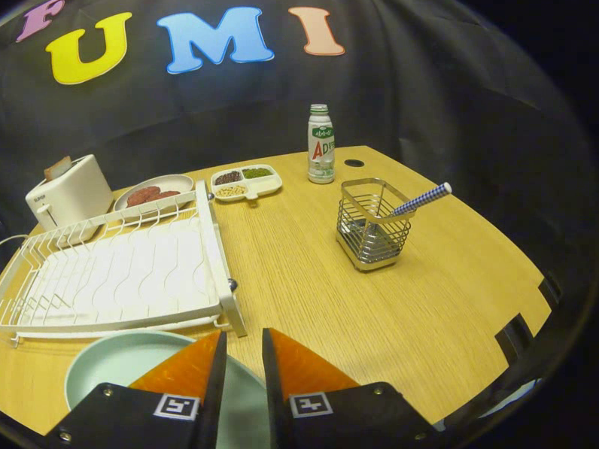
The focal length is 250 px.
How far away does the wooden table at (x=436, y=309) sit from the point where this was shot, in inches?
9.3 inches
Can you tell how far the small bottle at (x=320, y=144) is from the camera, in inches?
18.6 inches
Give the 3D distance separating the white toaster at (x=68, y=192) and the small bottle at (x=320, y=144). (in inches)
20.0 inches
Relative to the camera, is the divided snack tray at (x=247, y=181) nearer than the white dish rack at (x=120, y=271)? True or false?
false
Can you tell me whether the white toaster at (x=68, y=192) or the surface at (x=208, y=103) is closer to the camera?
the white toaster at (x=68, y=192)
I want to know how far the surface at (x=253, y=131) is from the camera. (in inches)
29.2 inches
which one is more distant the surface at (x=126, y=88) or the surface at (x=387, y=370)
the surface at (x=126, y=88)
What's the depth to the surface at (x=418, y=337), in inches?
8.2 inches
